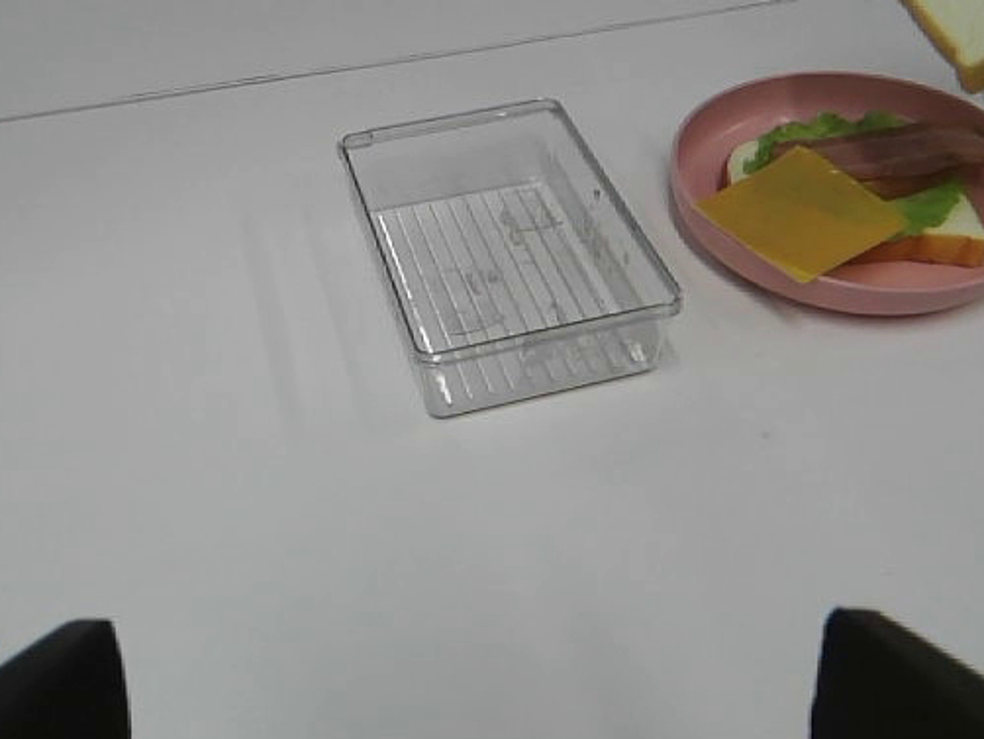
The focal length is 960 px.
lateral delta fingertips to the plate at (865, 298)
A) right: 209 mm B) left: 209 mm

A) right: 209 mm

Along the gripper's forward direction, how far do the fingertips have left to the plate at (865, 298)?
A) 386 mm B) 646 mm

A) 386 mm

